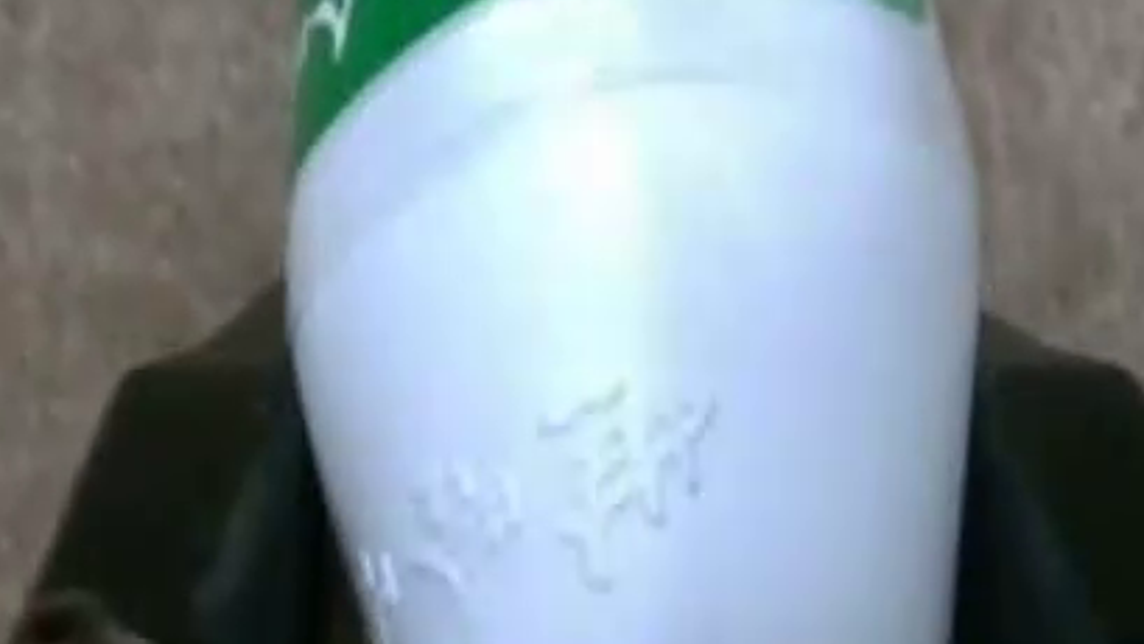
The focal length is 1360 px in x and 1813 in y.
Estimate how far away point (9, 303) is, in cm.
12.5
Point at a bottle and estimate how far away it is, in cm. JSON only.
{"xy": [639, 233], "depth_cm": 8.6}
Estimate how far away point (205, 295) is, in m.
0.128
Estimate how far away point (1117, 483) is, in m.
0.093
